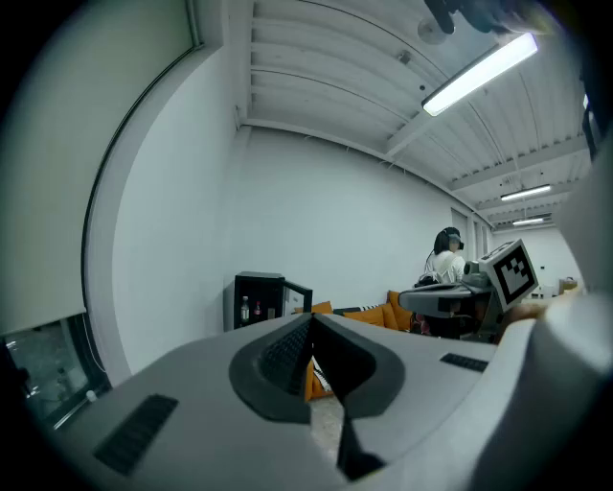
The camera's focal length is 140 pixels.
Distance (point (326, 199), point (351, 207)) (m): 0.34
3D dist point (406, 124) to point (178, 207) (m): 2.42
distance camera to point (351, 207) (m): 1.70
sensor-to-point (326, 199) distance (m): 1.61
which nearer point (178, 207) or point (353, 210): point (178, 207)
